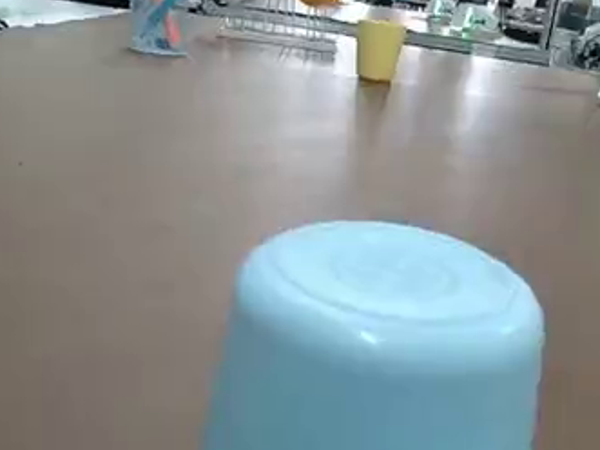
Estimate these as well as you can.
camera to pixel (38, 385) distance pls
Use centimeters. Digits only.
23.0
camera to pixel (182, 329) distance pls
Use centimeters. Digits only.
27.2
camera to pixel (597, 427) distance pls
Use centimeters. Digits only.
23.1
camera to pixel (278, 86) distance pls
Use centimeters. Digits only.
86.7
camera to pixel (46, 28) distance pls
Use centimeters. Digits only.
112.7
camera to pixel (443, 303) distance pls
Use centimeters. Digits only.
11.1
